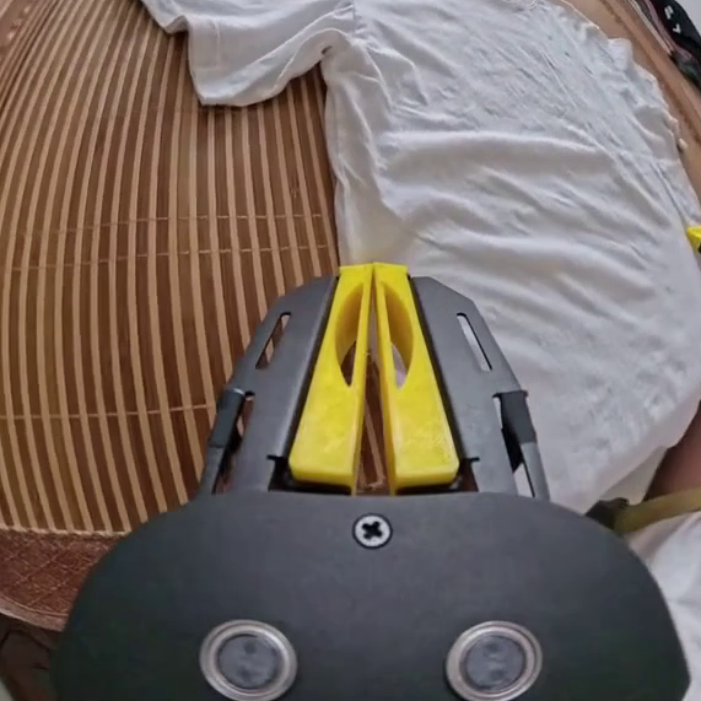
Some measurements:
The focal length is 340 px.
the surface at (170, 156) range from camera = 6.3 inches.
the surface at (140, 106) depth estimate = 6.1 inches.
camera range to the surface at (382, 190) = 7.7 inches.
viewer distance to the surface at (224, 123) = 6.8 inches.
camera range to the surface at (597, 274) = 9.3 inches.
camera depth of the surface at (616, 150) = 10.6 inches.
camera depth of the surface at (653, 101) = 13.0 inches.
